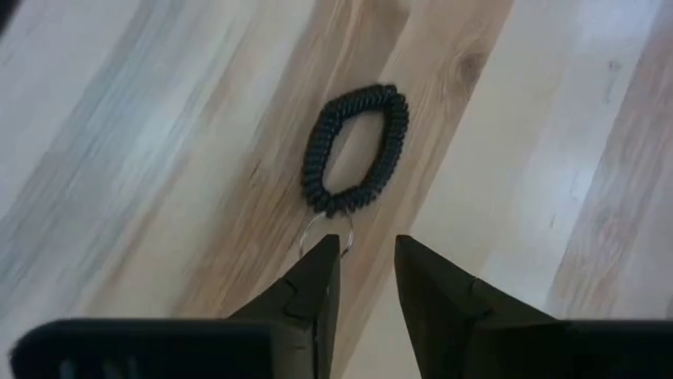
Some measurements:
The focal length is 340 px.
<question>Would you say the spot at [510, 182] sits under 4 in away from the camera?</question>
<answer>no</answer>
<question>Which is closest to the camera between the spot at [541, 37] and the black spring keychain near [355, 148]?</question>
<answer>Pretty sure it's the black spring keychain near [355, 148].</answer>
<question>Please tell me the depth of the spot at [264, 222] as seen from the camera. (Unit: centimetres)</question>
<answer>Depth: 13.6 cm.</answer>
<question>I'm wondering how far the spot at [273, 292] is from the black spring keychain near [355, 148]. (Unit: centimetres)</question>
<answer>Close to 9.0 cm.</answer>
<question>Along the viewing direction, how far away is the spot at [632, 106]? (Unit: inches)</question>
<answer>Approximately 7.8 in.</answer>
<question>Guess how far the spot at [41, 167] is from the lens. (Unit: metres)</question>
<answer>Somewhere near 0.113 m.</answer>
